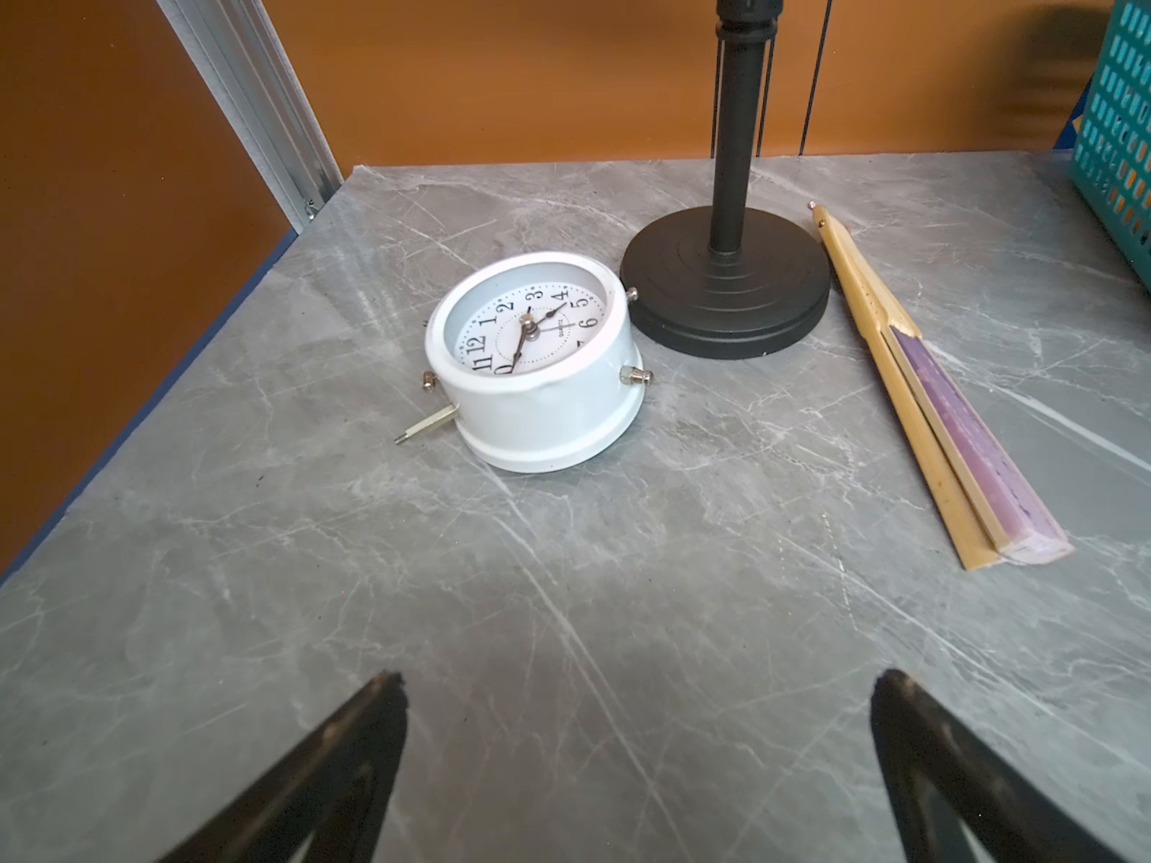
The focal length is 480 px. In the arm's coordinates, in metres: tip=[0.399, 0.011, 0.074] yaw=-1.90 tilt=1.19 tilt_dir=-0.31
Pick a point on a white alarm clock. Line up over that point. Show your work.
White alarm clock: at (529, 331)
Going straight down, the gripper lands at: (643, 762)
Error right in the picture ≈ -0.044 m
Error up in the picture ≈ 0.133 m
Picture right, in the arm's axes = (cos(yaw), sin(yaw)) = (cos(-1.90), sin(-1.90)) = (-0.323, -0.946)
Picture up, in the arm's axes = (-sin(yaw), cos(yaw)) = (0.946, -0.323)
Move = error right * picture right + error up * picture up = -0.044 * (-0.323, -0.946) + 0.133 * (0.946, -0.323) = (0.140, -0.001) m
Target = tip + move = (0.399, 0.011) + (0.140, -0.001) = (0.539, 0.010) m
Distance to move = sqrt(0.140^2 + (-0.001)^2) = 0.140 m
Lined up before moving (within 0.02 m)? 0.140 >= 0.02, so no
